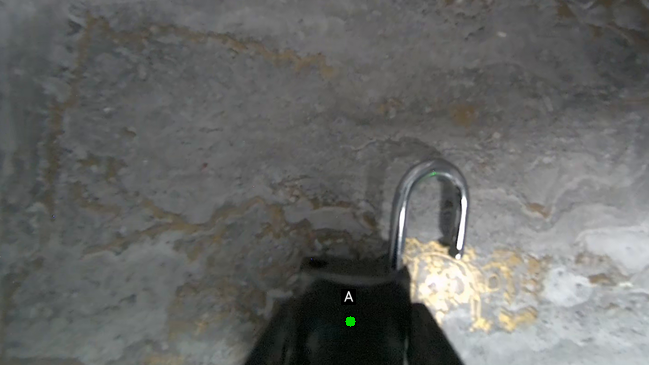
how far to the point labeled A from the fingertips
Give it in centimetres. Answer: 1.2 centimetres
